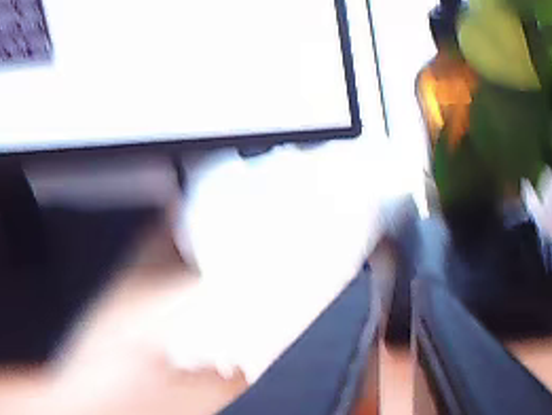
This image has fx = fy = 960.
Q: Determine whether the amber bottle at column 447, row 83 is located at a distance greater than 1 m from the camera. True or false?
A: false
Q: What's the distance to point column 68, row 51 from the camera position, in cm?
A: Roughly 50.9 cm.
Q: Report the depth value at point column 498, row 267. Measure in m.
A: It's 0.526 m away.
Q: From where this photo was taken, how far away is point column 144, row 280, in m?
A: I'd say 0.637 m.
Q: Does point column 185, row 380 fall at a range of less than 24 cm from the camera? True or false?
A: false
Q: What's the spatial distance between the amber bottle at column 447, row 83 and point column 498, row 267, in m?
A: I get 0.111 m.
